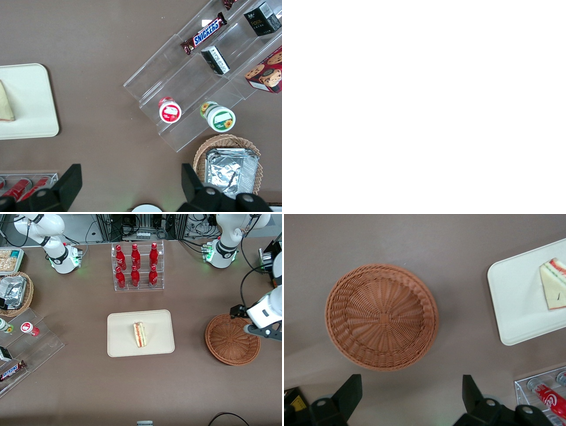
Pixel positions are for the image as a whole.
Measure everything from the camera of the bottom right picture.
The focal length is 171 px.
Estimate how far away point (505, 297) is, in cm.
51.0
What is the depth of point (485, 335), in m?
0.543
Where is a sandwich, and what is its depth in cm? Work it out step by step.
Location: (553, 285)
Edge pixels: (552, 258), (552, 309)
Apparent size = 309 − 258 = 51 px
Physical size ≈ 14.5 cm
Distance = focal length × physical size / apparent size = 171 × 14.5 / 51 = 48.6 cm
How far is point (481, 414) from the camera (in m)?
0.092
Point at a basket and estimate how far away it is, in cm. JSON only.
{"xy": [382, 318], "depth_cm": 48.5}
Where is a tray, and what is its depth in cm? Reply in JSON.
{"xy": [513, 298], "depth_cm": 51.2}
